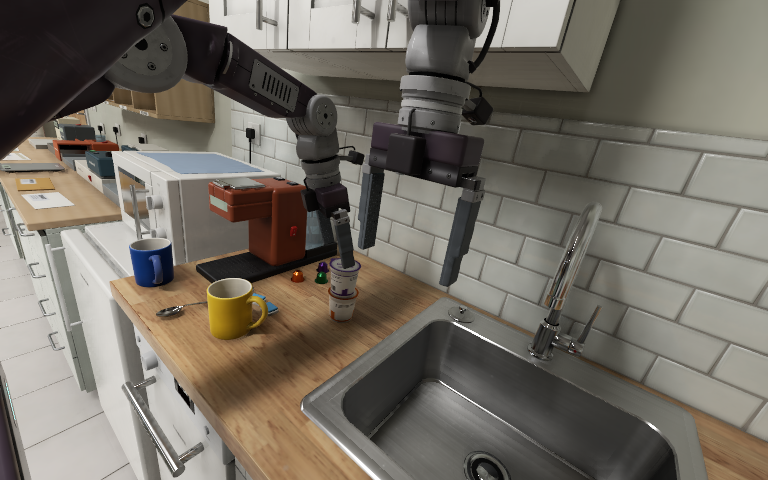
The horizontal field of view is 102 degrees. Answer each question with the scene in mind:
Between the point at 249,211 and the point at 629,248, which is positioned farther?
the point at 249,211

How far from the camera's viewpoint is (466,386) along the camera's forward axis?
773mm

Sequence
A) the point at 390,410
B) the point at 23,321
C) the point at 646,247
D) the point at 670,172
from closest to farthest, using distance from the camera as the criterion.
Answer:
1. the point at 670,172
2. the point at 646,247
3. the point at 390,410
4. the point at 23,321

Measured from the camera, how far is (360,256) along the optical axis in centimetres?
106.2

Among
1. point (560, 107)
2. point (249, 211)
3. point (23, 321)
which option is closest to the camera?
point (560, 107)

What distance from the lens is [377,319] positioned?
74.1cm

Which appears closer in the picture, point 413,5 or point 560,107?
point 413,5

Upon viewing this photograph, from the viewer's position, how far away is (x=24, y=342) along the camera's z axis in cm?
166.0

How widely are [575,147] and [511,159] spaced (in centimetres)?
12.7

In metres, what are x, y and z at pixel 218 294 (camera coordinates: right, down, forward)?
(-0.331, 0.109, 0.631)

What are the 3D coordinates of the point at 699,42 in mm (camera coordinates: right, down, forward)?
(517, -324, 517)

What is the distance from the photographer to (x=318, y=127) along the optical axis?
510 millimetres

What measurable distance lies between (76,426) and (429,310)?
1586 mm

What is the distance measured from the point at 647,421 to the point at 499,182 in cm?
53.5

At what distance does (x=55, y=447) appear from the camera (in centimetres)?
121.8

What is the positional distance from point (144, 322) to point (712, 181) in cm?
106.8

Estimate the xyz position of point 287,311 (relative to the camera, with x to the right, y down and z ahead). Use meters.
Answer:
(-0.221, 0.164, 0.721)

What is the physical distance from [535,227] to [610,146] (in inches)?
8.26

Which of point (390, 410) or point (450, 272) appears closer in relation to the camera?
point (450, 272)

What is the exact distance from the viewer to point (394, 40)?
486mm

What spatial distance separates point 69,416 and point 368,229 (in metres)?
1.781

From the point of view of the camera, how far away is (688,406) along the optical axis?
2.024 ft

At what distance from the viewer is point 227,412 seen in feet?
1.541
